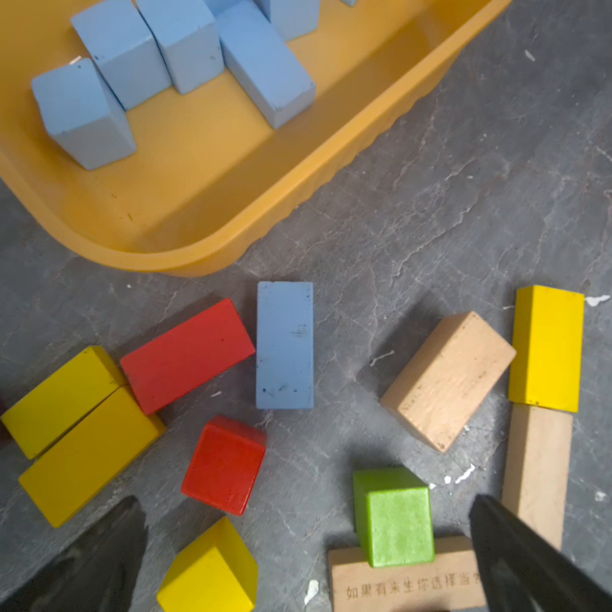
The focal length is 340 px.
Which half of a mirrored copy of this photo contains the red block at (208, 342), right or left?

Right

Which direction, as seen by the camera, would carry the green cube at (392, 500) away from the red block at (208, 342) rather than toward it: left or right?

Right

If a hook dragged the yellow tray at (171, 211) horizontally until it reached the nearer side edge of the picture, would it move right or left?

Left

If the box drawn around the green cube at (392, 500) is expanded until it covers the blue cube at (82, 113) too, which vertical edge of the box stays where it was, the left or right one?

Right

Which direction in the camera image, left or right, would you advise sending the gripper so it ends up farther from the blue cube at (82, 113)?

Right

